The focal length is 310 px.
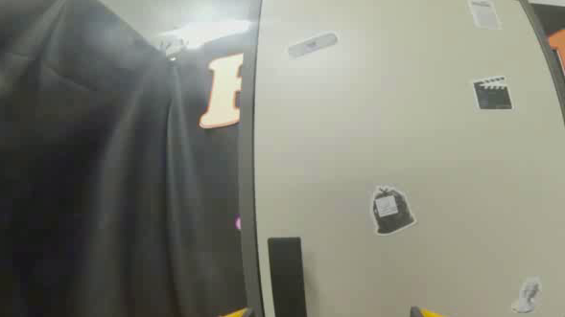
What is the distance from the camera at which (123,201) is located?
2.603 feet

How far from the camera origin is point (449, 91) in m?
0.284

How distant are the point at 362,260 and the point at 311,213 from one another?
7.1cm

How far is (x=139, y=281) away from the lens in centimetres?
73.7

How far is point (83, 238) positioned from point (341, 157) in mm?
701

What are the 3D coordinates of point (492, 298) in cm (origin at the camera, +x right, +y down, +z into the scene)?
(20.4, 15.8, 23.1)

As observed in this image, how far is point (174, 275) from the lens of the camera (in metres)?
0.841

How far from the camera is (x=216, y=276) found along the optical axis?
0.824 meters

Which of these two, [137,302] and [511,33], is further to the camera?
[137,302]

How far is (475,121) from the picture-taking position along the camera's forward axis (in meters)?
0.271

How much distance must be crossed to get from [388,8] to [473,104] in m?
0.169

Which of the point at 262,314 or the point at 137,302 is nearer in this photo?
the point at 262,314

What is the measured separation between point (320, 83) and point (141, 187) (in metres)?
0.745

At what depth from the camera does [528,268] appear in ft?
0.744

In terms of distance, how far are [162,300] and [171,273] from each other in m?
0.100

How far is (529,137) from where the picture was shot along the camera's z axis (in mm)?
253

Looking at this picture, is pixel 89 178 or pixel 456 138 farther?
pixel 89 178

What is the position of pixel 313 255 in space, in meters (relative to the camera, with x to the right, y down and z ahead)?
(0.027, 0.104, 0.281)

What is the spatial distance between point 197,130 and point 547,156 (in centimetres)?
95.7

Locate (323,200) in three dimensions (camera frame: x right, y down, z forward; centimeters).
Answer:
(3.8, 4.5, 29.0)

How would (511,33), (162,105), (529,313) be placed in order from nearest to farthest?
(529,313)
(511,33)
(162,105)

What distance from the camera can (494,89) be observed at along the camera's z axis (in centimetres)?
27.3

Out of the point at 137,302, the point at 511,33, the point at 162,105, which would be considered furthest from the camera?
the point at 162,105
